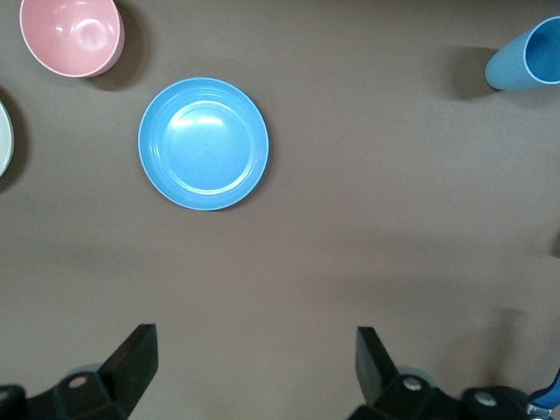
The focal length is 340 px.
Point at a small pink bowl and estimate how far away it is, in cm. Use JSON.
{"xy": [74, 37], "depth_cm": 49.7}
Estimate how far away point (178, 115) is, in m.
0.522
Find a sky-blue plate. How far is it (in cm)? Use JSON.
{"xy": [203, 137], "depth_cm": 52.8}
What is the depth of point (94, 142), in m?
0.536
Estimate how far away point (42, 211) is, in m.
0.555
